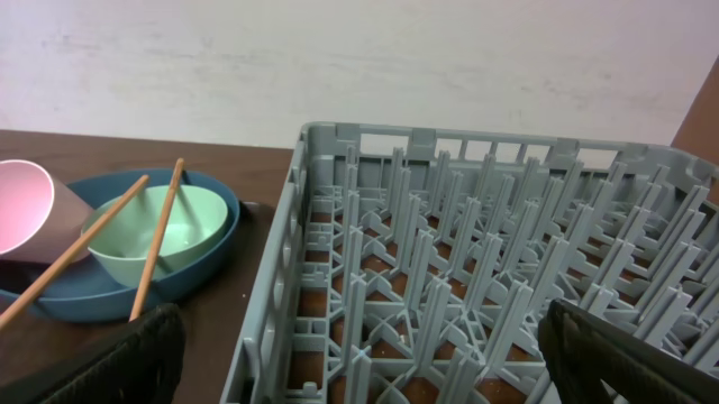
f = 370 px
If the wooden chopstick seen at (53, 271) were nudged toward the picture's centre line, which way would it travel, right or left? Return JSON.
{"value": "right"}

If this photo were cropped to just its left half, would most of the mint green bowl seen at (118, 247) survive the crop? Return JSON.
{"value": "yes"}

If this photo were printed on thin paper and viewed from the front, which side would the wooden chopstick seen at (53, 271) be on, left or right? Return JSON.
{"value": "left"}

